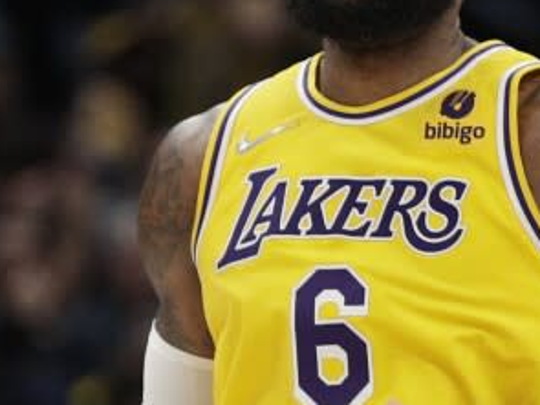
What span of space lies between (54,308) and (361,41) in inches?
509

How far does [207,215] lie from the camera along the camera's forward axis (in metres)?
9.85

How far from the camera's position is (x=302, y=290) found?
9277 mm

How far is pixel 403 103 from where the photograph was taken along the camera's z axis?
9613 millimetres

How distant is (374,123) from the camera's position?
9.62 meters

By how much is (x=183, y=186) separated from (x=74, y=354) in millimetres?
12232

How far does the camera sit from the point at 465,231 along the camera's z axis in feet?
30.3

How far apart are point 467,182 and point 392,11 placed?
37 centimetres

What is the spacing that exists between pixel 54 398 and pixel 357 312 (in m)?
12.8

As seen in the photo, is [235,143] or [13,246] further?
[13,246]

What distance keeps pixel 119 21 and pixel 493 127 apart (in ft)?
54.8

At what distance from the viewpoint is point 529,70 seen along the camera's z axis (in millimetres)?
9615

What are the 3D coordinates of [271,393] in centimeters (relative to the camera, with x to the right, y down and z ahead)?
(0, 33, 937)

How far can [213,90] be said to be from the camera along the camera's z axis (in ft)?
82.0

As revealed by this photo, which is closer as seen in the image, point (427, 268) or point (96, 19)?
point (427, 268)

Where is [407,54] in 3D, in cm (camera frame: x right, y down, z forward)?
(25, -27, 970)

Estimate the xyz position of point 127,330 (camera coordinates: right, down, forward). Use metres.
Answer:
(-0.60, 0.54, 22.49)

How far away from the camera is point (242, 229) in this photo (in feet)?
31.5

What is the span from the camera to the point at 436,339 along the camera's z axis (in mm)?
9094

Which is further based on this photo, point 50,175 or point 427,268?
point 50,175

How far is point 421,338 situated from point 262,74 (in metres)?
16.0
